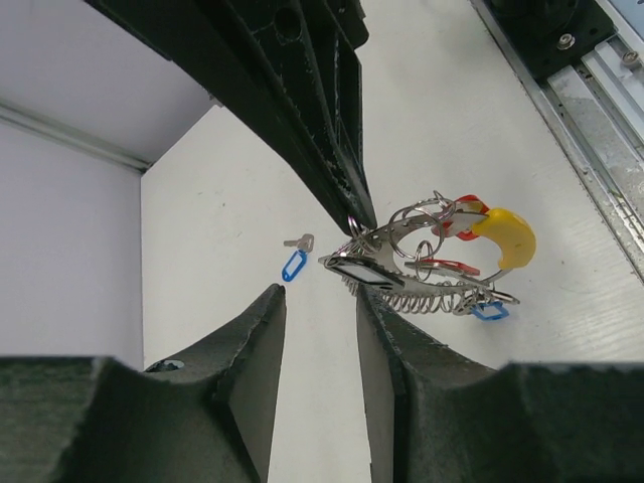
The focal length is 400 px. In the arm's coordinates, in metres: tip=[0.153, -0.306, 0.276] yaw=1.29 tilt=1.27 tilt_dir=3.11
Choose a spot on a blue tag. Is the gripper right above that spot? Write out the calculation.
Blue tag: pixel (294, 265)
Going straight down, the gripper lands at: (513, 337)
Gap right in the image ~ -0.253 m
Gap up in the image ~ 0.104 m
Image right, in the arm's axes = (cos(yaw), sin(yaw)) = (cos(1.29), sin(1.29)) = (0.277, 0.961)
Image up, in the arm's axes = (-sin(yaw), cos(yaw)) = (-0.961, 0.277)
Move = gap right * image right + gap up * image up = -0.253 * (0.277, 0.961) + 0.104 * (-0.961, 0.277) = (-0.170, -0.214) m
New position = tip + move = (0.153, -0.306) + (-0.170, -0.214) = (-0.017, -0.520) m
Length of the move = sqrt((-0.170)**2 + (-0.214)**2) = 0.273 m
Lined up (within 0.02 m)? 0.273 >= 0.02, so no
